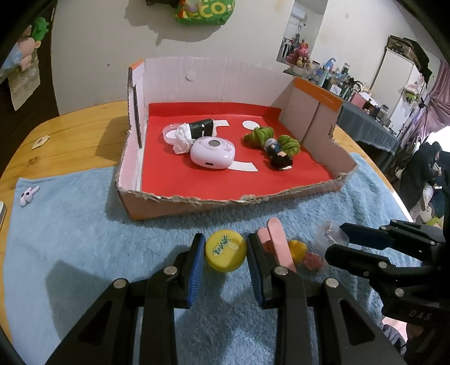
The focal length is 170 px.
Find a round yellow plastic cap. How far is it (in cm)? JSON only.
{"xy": [225, 250], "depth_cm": 11.3}
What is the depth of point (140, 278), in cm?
11.3
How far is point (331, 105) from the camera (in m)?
0.204
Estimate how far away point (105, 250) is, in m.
0.119
